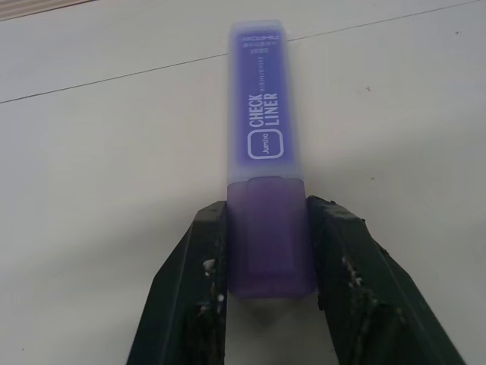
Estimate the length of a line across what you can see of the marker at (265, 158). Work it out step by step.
Physical size ~ 2.3 cm
Opposite edges: (228, 160), (298, 158)
Size in the image = sqrt((298 - 228)**2 + (160 - 158)**2) = 70 px
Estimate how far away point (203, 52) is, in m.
0.154
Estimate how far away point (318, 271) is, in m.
0.080
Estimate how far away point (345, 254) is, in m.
0.065
